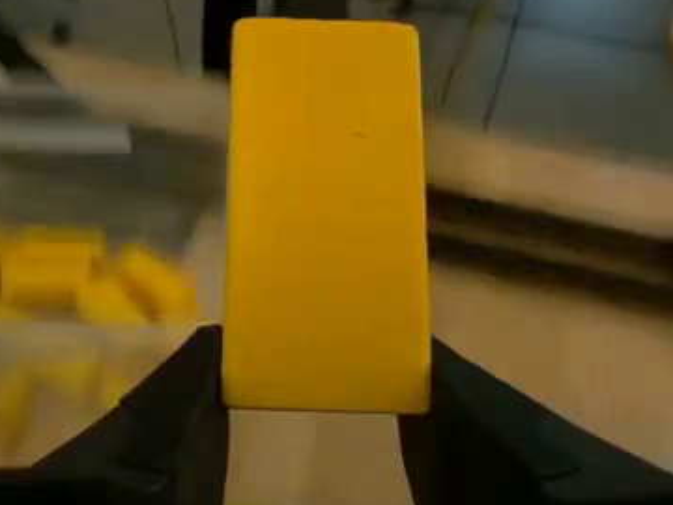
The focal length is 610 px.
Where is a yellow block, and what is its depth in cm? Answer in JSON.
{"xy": [326, 212], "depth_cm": 9.0}
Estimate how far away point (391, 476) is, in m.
0.376
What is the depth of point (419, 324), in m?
0.088
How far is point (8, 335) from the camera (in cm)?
28.7
